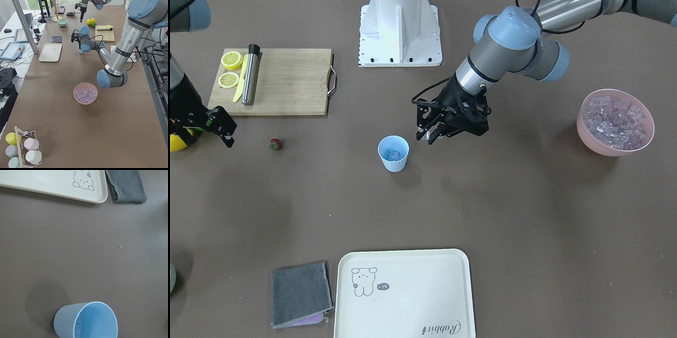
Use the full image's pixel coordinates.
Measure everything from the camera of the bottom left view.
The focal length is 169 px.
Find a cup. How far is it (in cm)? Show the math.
Position in the image: (87, 325)
Edge pixels: (53, 323), (117, 323)
Apparent span = 117 - 53 = 64 px
True span ~ 10.1 cm
Depth = focal length * true span / apparent span = 169 * 10.1 / 64 = 26.7 cm
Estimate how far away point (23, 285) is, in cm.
27.8
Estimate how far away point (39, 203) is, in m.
0.322
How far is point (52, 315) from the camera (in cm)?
29.2
